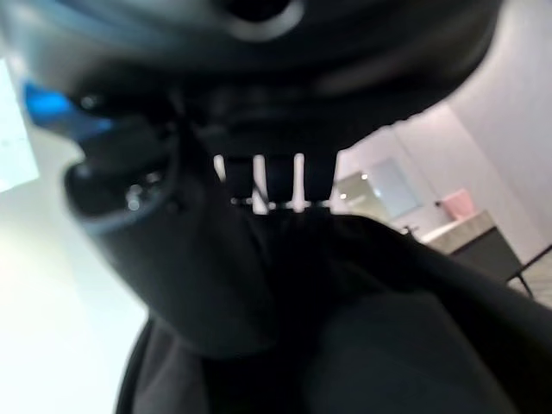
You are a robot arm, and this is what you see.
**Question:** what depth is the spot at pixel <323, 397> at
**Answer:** Roughly 62 mm.

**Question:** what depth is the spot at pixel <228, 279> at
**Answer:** Roughly 62 mm.

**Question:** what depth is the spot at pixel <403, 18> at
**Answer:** Roughly 43 mm.

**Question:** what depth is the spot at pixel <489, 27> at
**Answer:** Roughly 49 mm.

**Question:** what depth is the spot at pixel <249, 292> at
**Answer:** Roughly 67 mm.

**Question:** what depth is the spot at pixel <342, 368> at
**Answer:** Roughly 64 mm.

